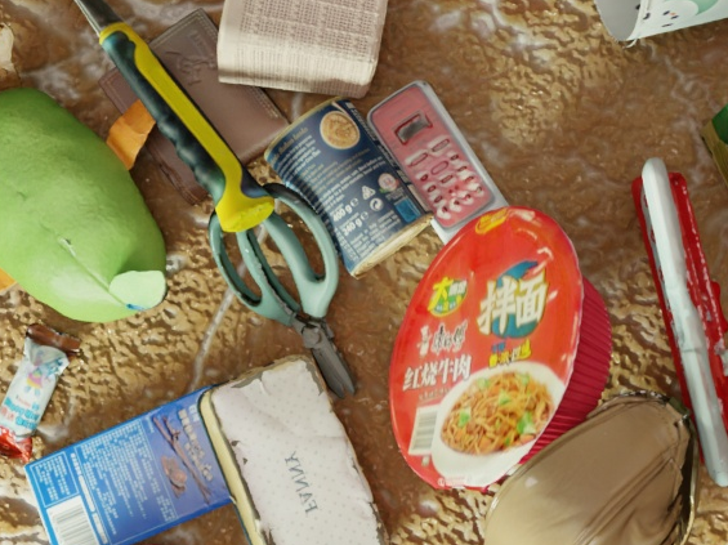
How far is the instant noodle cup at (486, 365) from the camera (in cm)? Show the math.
Edge pixels: (499, 208), (499, 481)
Real size ≈ 18.2 cm
Apparent size = 481 - 208 = 273 px
Focal length ≈ 1180 px
Depth = focal length × real size / apparent size = 1180 × 18.2 / 273 = 78.7 cm
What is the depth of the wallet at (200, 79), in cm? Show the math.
Edge pixels: (155, 37), (250, 161)
Real size ≈ 11.8 cm
Apparent size = √((250 - 155)² + (161 - 37)²) = 156 px
Depth = focal length × real size / apparent size = 1180 × 11.8 / 156 = 89.3 cm
